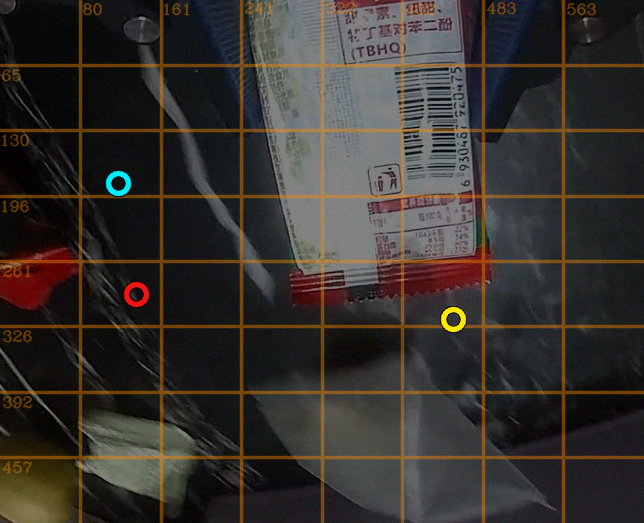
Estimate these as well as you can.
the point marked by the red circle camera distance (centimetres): 17.7
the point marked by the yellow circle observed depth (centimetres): 16.0
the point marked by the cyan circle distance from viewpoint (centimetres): 15.3
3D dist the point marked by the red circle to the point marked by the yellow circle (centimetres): 11.1
